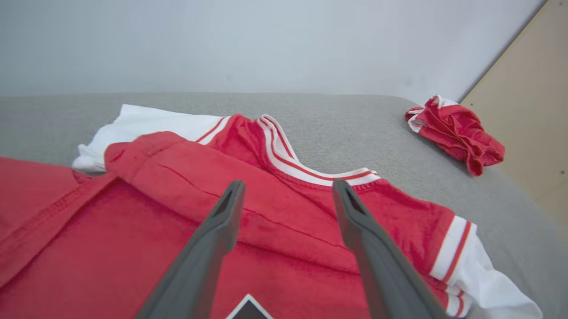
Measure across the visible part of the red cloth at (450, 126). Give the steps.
True size: about 17.0 cm
Edges: (424, 107), (499, 162)
Size in the image = sqrt((499 - 424)^2 + (162 - 107)^2) = 93 px
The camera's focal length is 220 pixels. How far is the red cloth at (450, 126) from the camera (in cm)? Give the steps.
Depth = focal length * true size / size in the image = 220 * 17.0 / 93 = 40.2 cm
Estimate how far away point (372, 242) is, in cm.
6.9
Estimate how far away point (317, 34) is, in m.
0.602
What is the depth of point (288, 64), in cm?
63.1
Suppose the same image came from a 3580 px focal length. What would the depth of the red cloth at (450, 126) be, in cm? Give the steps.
Depth = focal length * true size / size in the image = 3580 * 17.0 / 93 = 654.4 cm
